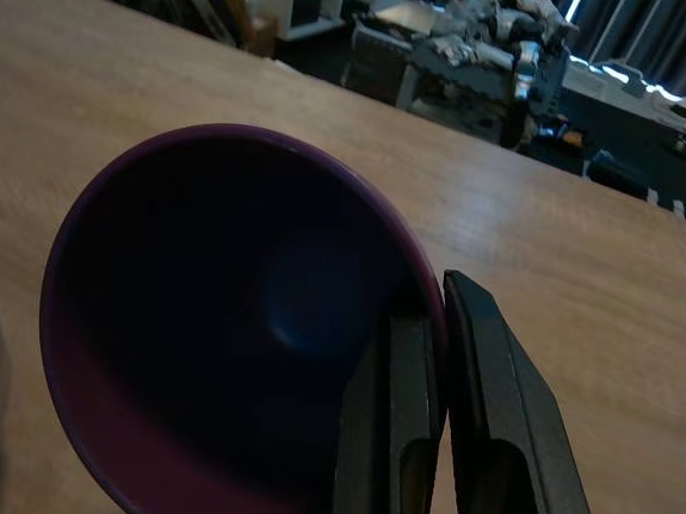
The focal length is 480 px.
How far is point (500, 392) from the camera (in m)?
0.071
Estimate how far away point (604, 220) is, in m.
0.489
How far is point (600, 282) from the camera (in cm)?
40.6
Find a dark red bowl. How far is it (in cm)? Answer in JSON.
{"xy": [227, 267], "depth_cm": 13.1}
